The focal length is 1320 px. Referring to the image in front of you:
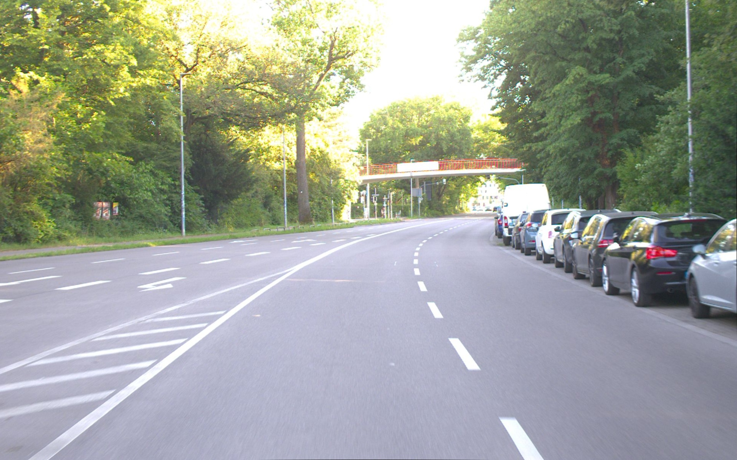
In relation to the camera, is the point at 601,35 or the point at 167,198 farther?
the point at 167,198

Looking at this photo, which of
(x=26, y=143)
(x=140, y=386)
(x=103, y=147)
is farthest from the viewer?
(x=103, y=147)

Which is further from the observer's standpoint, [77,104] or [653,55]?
[653,55]

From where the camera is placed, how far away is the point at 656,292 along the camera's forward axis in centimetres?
2027

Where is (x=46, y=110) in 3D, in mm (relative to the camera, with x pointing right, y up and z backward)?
(-11275, 4031, -46414)

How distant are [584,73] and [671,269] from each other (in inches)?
1479

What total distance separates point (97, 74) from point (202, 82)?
17528 millimetres

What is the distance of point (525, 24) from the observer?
195 ft

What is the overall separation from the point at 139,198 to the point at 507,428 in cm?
5644

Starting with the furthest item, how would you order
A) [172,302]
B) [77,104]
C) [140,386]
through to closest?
[77,104] > [172,302] > [140,386]

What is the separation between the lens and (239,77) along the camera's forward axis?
74.6m

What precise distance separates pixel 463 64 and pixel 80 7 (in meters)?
24.5

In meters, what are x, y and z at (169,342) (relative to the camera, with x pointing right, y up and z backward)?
(-2.31, -1.37, -15.44)

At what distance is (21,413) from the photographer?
10.1m

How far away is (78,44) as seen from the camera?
5937 cm

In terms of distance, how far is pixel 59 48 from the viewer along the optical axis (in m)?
55.0

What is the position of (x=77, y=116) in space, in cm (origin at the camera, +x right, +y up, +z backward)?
(-1177, 442, -5365)

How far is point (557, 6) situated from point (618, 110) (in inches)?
213

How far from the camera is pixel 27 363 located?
43.9 ft

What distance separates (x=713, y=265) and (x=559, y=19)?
143ft

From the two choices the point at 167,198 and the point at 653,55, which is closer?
the point at 653,55

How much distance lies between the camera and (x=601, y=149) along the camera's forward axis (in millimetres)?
57607

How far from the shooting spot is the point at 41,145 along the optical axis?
46261mm
